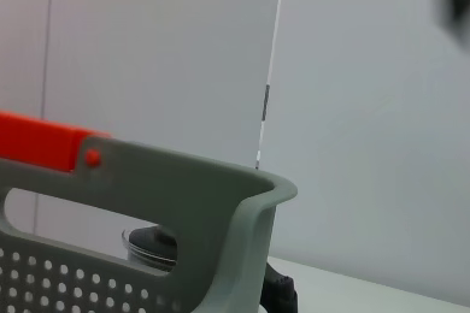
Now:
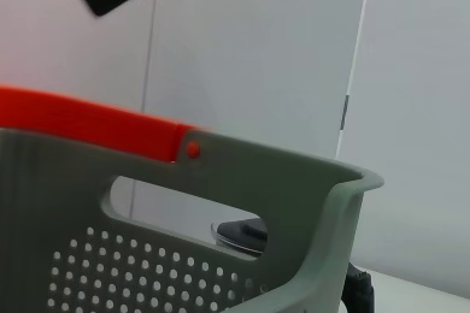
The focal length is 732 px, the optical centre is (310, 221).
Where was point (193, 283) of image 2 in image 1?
[100, 302]
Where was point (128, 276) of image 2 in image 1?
[28, 296]
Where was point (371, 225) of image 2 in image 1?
[297, 217]
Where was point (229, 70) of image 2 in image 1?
[138, 63]
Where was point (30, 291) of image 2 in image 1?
out of view
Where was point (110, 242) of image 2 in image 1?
[6, 260]
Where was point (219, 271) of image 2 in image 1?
[128, 288]
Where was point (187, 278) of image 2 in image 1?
[93, 297]
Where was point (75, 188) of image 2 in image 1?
out of view
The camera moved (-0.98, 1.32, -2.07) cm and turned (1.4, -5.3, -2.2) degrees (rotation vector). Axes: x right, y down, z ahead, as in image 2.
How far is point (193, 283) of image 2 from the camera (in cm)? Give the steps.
In image 1: (100, 302)
Lens distortion: small
Without the rotation = (100, 302) rotated by (-1.4, 5.3, 2.2) degrees = (168, 311)
Shift in y = 311 - 283 = 28 px
Pixels from centre = 311 - 221 = 90 px
Depth = (focal length × move down - pixels from centre × move ahead) / shift = (732 × 1.32 - 90 × (-2.07)) / 28 = (966.24 - (-186.3)) / 28 = 1152.54 / 28 = 41.2 cm
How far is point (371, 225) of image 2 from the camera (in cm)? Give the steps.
In image 1: (297, 217)
Lens distortion: small
Without the rotation = (297, 217) rotated by (-1.4, 5.3, 2.2) degrees = (365, 236)
Shift in y = 236 - 225 = 11 px
Pixels from centre = 236 - 221 = 15 px
Depth = (focal length × move down - pixels from centre × move ahead) / shift = (732 × 1.32 - 15 × (-2.07)) / 11 = (966.24 - (-31.05)) / 11 = 997.29 / 11 = 90.7 cm
